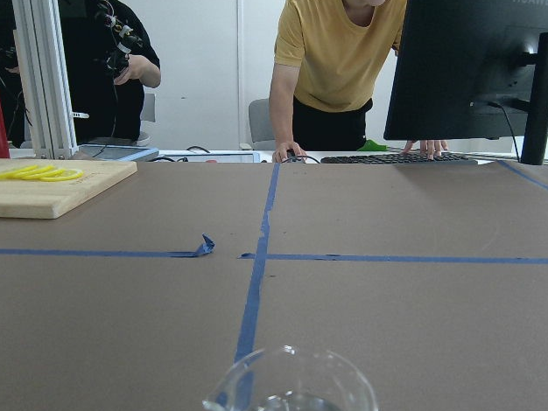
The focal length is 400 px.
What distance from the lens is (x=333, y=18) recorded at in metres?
1.37

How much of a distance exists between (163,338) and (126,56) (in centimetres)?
141.8

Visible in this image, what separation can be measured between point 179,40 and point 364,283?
2470 mm

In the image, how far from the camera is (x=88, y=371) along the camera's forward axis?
225 millimetres

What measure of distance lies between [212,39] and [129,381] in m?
2.51

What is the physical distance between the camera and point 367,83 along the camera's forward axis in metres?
1.56

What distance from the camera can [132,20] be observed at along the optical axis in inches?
64.40

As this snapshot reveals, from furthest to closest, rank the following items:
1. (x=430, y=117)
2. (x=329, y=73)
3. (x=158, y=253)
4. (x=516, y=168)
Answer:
(x=329, y=73)
(x=430, y=117)
(x=516, y=168)
(x=158, y=253)

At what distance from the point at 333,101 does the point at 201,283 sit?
140.0 centimetres

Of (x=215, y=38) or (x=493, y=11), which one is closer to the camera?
(x=493, y=11)

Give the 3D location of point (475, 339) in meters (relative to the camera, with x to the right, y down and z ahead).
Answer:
(0.126, 0.084, 0.254)

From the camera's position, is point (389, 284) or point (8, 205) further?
point (8, 205)

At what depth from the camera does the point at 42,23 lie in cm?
65.7

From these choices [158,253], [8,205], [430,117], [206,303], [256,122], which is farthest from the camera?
[256,122]

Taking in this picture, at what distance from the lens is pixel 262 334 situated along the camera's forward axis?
25.8 centimetres

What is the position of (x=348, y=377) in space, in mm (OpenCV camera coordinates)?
(41, 94, 221)

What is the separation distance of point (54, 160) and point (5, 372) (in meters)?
0.53

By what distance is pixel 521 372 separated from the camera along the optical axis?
0.742 ft

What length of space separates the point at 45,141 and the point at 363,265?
24.66 inches

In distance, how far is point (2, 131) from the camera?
1188 mm

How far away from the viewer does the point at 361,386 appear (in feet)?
0.70

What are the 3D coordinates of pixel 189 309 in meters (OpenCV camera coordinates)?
(-0.059, 0.073, 0.285)

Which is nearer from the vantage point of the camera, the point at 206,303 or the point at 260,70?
the point at 206,303
